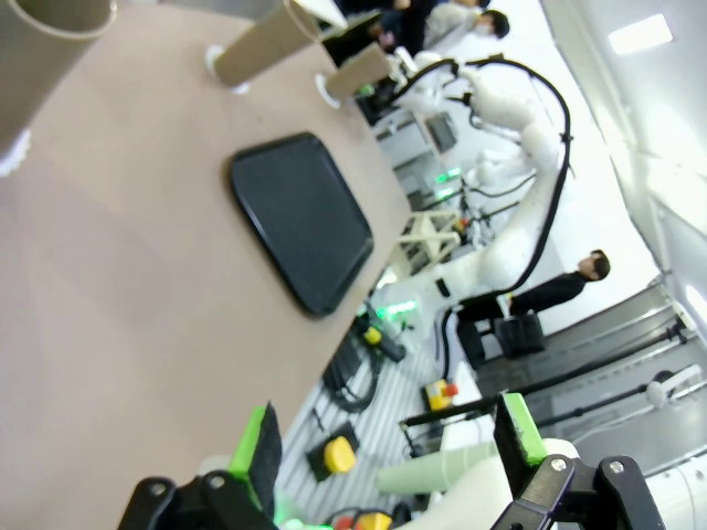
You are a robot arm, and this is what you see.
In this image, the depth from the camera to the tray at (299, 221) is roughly 0.62 metres.
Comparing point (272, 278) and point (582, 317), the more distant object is point (582, 317).
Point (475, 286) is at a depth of 1.04 metres.
